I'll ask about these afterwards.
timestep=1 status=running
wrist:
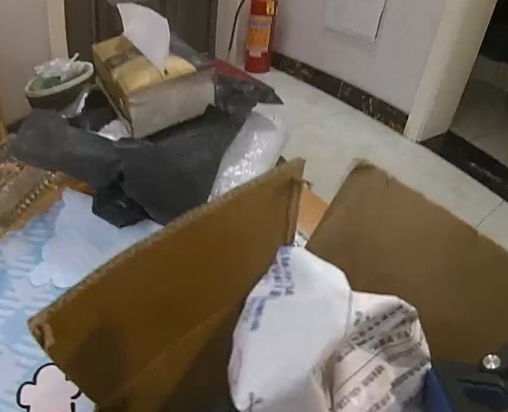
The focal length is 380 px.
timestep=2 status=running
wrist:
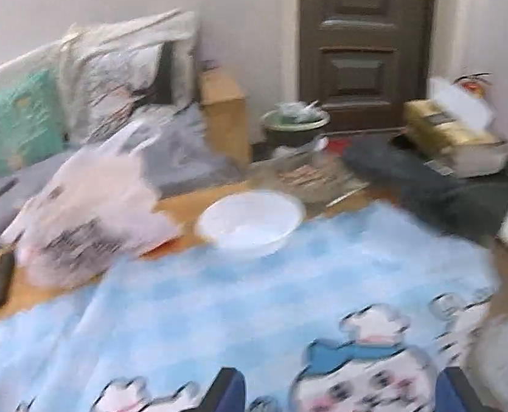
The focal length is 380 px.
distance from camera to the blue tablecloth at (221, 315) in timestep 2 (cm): 41
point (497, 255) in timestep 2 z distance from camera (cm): 20
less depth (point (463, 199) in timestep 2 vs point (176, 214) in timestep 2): point (463, 199) in timestep 2
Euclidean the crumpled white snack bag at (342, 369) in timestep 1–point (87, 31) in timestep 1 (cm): 203
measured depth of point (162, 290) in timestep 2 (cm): 46
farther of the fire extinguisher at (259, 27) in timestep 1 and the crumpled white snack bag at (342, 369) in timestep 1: fire extinguisher
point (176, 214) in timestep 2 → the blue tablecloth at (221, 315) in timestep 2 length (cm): 25
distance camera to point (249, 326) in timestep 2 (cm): 39
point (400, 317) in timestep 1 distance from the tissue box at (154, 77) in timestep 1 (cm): 33
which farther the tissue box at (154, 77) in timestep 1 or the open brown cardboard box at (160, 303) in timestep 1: tissue box
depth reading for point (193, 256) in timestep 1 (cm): 15
